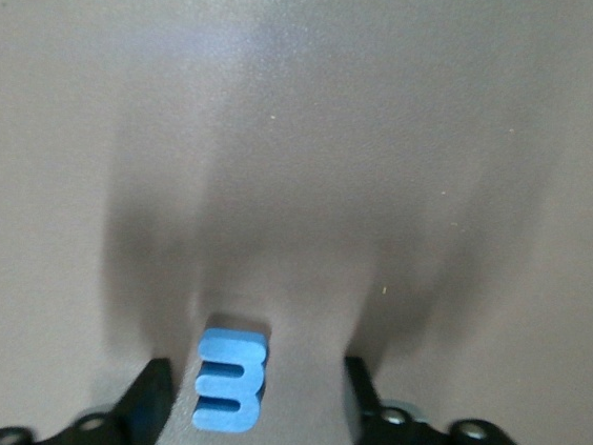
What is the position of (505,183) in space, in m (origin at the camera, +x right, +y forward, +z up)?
(0.071, 0.140, 0.013)

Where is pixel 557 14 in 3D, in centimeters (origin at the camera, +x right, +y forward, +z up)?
(8.3, 13.1, 6.6)

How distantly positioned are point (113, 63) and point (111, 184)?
3.9cm

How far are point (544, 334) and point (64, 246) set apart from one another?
0.17 metres

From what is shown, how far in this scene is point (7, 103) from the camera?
0.13m

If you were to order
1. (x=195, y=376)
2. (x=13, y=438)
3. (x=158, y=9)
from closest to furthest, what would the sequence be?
(x=13, y=438) → (x=158, y=9) → (x=195, y=376)

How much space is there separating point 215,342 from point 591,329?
0.14 metres

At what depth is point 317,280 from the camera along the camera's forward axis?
143 millimetres

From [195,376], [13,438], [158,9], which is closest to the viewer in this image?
[13,438]

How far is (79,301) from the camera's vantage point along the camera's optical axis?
0.14m

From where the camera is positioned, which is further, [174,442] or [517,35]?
[174,442]

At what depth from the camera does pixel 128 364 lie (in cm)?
14.6

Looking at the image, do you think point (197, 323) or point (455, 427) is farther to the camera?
point (197, 323)

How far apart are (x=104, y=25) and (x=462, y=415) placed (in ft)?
0.61

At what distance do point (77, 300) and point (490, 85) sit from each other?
159 millimetres

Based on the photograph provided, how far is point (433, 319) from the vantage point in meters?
0.15

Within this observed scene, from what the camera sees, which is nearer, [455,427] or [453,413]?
[455,427]

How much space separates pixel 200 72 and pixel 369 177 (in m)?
0.07

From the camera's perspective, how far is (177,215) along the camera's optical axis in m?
0.14

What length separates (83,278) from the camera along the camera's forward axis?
14.0 cm

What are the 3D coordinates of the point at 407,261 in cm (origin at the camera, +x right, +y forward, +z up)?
(3.9, 14.3, -1.4)

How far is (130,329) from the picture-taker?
0.14 metres

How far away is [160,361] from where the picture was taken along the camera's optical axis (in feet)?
0.48
